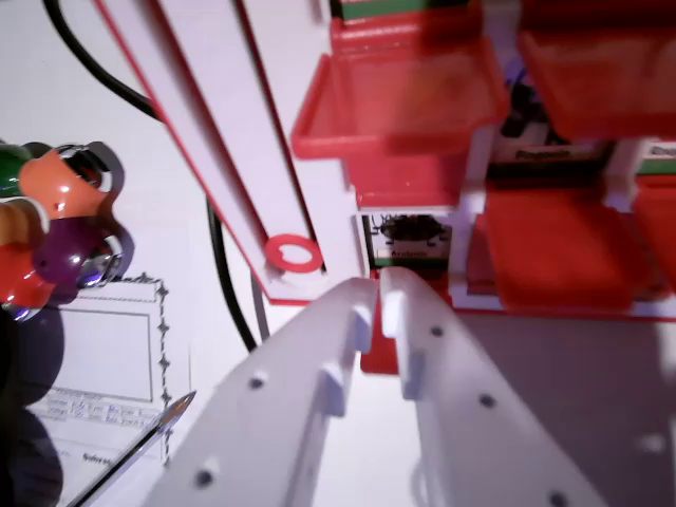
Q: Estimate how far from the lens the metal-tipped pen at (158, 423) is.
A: About 16.8 cm.
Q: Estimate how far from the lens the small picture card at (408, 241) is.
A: About 11.7 cm.
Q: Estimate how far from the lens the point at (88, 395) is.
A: About 17.7 cm.
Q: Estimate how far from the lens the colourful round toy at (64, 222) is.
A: About 15.1 cm.
